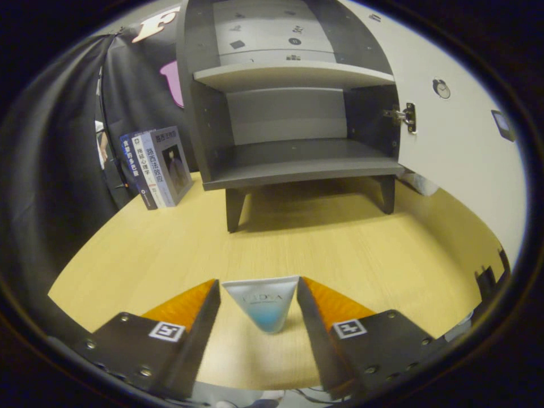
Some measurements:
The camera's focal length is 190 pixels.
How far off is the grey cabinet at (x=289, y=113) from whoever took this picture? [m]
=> 0.46 meters
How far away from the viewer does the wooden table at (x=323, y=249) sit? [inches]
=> 11 inches
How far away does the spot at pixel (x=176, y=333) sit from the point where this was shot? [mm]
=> 55 millimeters
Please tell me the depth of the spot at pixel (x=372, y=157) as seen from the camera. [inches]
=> 12 inches
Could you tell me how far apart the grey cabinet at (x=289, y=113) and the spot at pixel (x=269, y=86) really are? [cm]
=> 11 centimeters
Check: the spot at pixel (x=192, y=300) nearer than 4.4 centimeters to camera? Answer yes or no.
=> no
